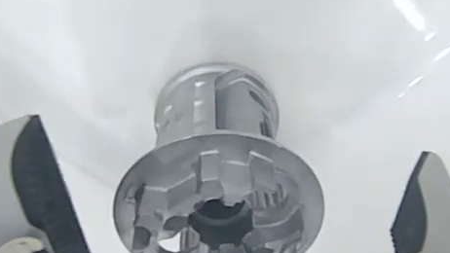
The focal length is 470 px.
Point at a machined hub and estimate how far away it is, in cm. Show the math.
Pixel: (218, 208)
Endpoints: (119, 231), (284, 147)
Size in pixels = √((284 - 119)² + (231 - 147)²) = 185 px
Physical size ≈ 4.4 cm
Distance = focal length × physical size / size in pixels = 470 × 4.4 / 185 = 11.2 cm
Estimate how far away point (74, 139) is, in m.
0.164
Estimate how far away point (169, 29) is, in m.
0.143
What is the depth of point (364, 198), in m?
0.185
